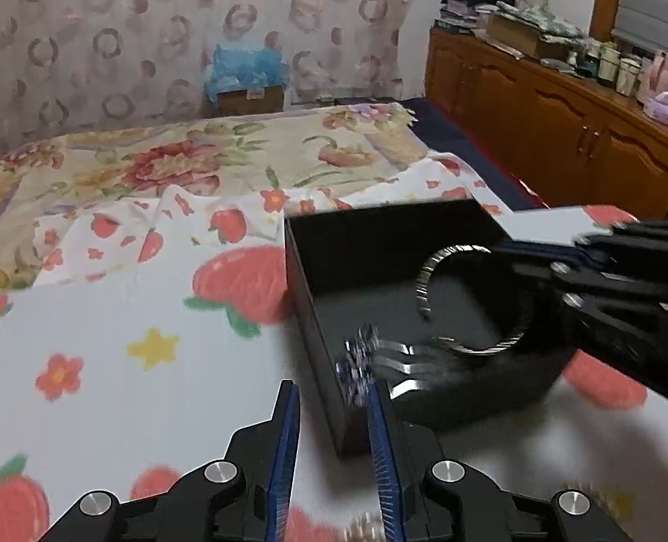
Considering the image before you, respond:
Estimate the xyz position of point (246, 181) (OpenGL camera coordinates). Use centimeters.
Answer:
(-20.6, 21.2, -95.2)

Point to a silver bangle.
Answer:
(454,250)

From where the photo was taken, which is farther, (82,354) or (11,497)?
(82,354)

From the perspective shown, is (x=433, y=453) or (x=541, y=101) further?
(x=541, y=101)

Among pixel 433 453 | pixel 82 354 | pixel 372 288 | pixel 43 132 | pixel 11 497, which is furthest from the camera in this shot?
pixel 43 132

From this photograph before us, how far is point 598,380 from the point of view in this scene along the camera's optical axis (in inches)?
8.77

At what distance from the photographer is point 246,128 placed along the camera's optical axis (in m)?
1.173

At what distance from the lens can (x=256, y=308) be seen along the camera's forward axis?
10.18 inches

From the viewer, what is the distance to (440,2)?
6.049 ft

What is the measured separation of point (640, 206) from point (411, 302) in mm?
1266

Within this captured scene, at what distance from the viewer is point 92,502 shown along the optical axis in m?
0.060

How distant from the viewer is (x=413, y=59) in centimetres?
203.1

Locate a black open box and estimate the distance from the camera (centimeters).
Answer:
(376,220), 25.2 centimeters

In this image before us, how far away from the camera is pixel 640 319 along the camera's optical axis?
0.119m

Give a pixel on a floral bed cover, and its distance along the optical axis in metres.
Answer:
[147, 169], 0.995 metres

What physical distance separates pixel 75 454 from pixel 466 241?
27.5 cm

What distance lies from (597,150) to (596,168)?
6.3 cm

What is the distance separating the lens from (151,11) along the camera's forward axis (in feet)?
4.778

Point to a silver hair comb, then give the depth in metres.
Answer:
(403, 364), 0.207 metres

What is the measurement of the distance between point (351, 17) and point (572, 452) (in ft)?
6.815

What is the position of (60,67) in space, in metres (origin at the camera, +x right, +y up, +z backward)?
(-1.254, 0.956, -1.430)
